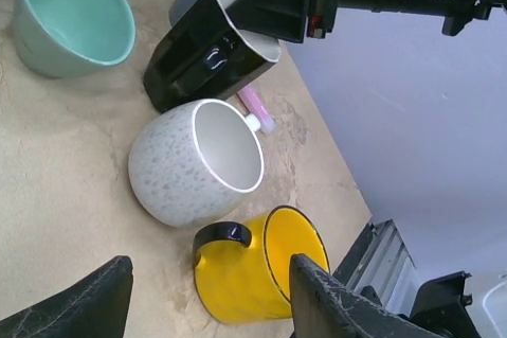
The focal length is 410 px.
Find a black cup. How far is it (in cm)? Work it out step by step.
Location: (207, 58)
Opposite edges: (178, 22), (231, 94)
Span in the image = √((231 - 178)² + (94 - 22)²) = 89 px
Real span ≈ 7.3 cm
Depth = focal length × real span / span in the image = 410 × 7.3 / 89 = 33.6 cm
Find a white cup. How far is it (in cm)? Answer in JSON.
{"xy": [196, 159], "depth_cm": 28.5}
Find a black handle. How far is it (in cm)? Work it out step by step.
Location: (225, 230)
Opposite edges: (192, 248), (247, 229)
Span in the image = √((247 - 192)² + (248 - 229)²) = 58 px
Real span ≈ 4.5 cm
Depth = focal length × real span / span in the image = 410 × 4.5 / 58 = 31.8 cm
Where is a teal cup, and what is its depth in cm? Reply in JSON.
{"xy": [73, 16], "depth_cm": 32.9}
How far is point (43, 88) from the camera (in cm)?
31.1
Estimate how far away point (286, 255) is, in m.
0.373
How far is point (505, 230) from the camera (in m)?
0.637
